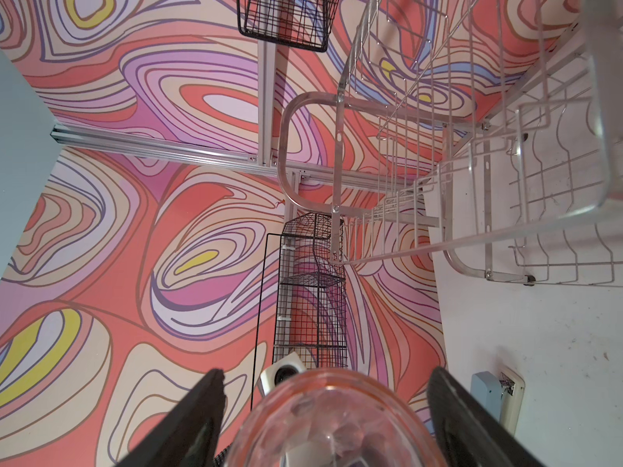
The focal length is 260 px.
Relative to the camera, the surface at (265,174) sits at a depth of 72.8 cm.
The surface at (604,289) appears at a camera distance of 30.9 cm.
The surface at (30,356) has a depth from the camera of 50.5 cm.
